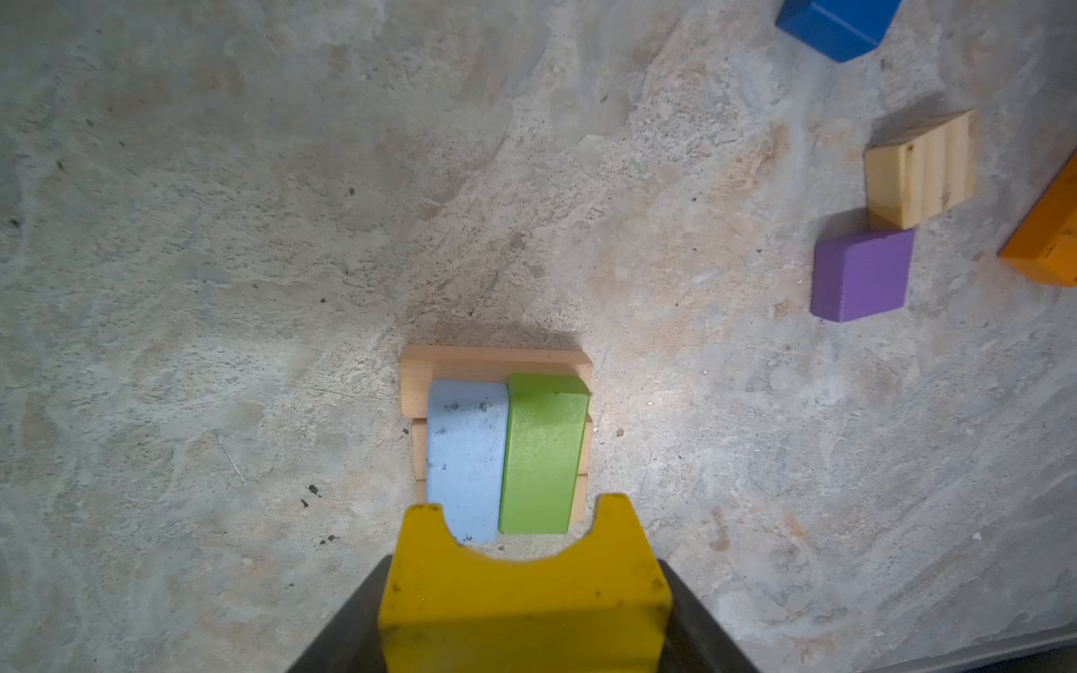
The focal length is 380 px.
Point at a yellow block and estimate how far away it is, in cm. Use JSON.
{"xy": [574, 611], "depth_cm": 7.2}
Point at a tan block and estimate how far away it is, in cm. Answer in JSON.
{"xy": [921, 169], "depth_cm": 14.0}
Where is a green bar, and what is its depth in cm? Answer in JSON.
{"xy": [547, 400], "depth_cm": 13.6}
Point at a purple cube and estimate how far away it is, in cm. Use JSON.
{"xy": [861, 262], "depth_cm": 14.8}
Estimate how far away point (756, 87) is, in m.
0.14
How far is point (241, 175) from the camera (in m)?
0.13
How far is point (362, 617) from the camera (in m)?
0.07
